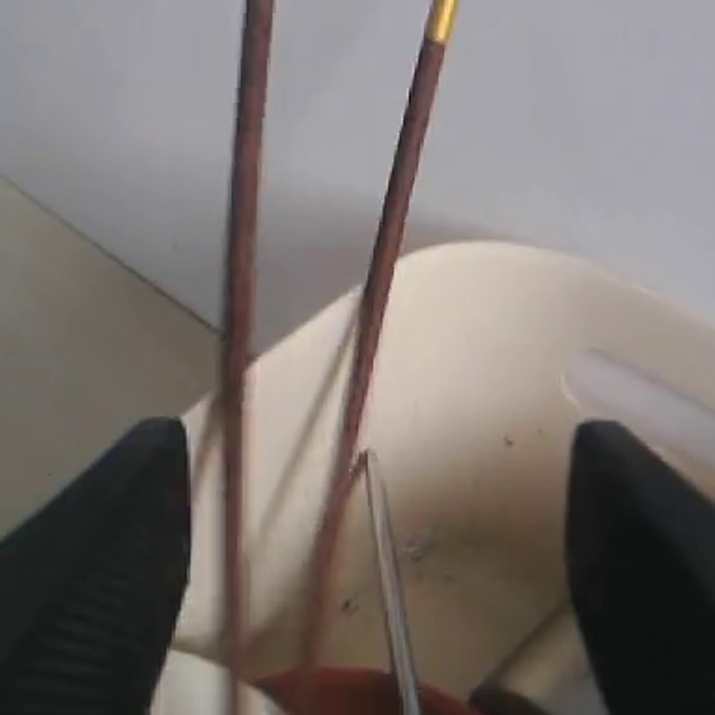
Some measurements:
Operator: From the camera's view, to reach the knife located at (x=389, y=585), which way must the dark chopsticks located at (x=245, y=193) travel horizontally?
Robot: right
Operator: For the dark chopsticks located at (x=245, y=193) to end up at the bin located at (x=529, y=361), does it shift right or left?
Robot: right
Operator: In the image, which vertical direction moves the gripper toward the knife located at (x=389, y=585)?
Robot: down
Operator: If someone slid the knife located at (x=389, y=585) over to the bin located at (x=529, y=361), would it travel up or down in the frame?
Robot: up
